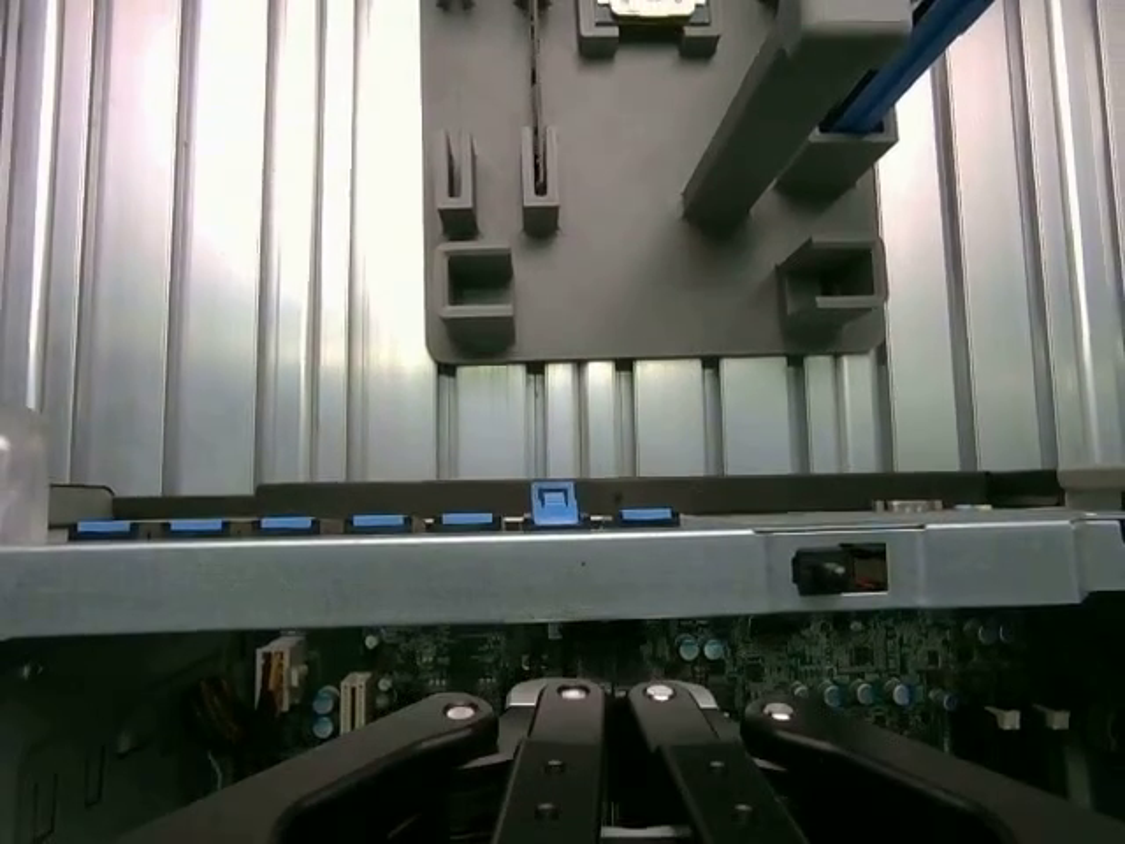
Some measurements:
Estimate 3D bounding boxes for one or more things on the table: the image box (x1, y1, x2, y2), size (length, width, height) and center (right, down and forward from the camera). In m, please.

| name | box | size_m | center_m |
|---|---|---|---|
| gray plastic tool holder | [436, 243, 515, 353] | [0.035, 0.030, 0.044] | [-0.036, -0.051, 0.298] |
| gray plastic tool holder | [520, 127, 561, 237] | [0.044, 0.017, 0.022] | [-0.010, -0.109, 0.317] |
| gray plastic tool holder | [773, 236, 886, 338] | [0.035, 0.033, 0.044] | [0.114, -0.057, 0.304] |

